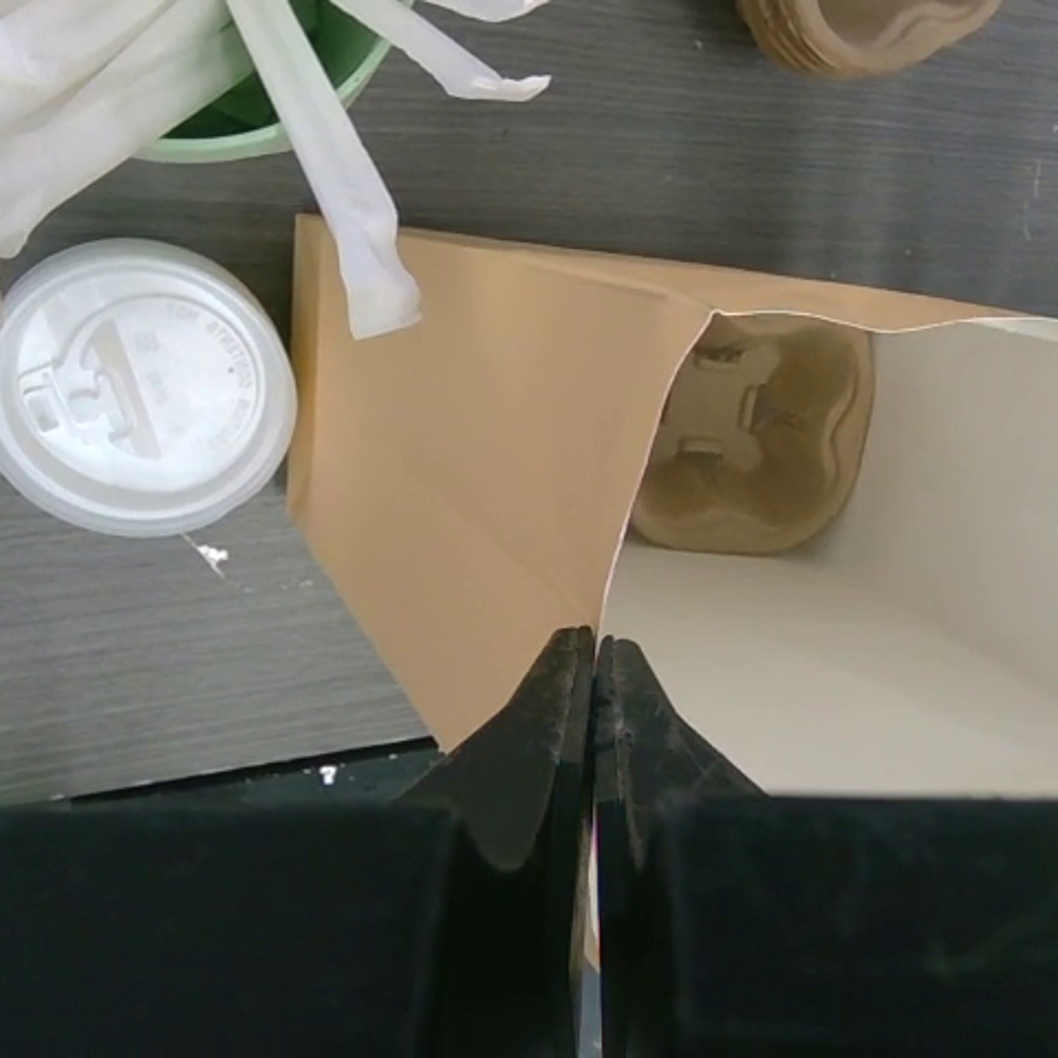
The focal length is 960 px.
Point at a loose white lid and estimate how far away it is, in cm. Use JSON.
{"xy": [135, 386], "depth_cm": 30.6}
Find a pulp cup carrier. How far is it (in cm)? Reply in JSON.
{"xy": [752, 430], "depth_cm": 38.6}
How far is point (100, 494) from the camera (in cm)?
31.2
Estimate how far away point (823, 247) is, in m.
0.44
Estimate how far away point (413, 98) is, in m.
0.35
